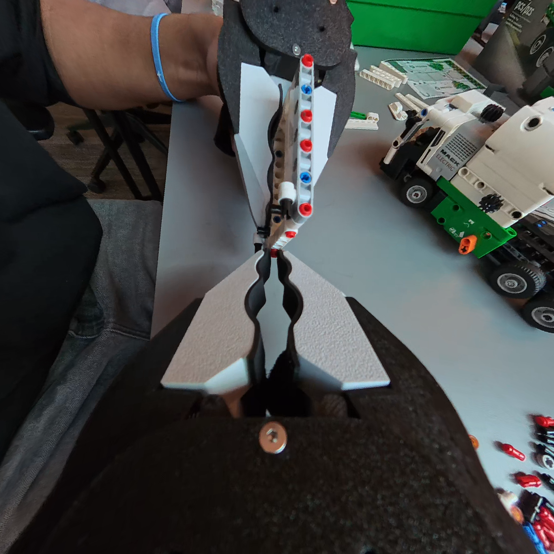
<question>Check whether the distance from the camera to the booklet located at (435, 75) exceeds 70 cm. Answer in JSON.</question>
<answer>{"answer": false}</answer>
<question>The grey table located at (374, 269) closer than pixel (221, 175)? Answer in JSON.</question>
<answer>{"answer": true}</answer>
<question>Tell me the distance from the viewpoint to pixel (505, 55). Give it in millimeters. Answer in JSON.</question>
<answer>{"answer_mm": 371}</answer>
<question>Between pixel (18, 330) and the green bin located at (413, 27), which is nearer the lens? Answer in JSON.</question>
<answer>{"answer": "pixel (18, 330)"}</answer>
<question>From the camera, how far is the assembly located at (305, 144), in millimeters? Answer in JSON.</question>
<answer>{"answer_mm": 111}</answer>
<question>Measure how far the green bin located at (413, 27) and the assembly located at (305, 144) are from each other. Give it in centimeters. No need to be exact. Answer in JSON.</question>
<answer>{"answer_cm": 50}</answer>
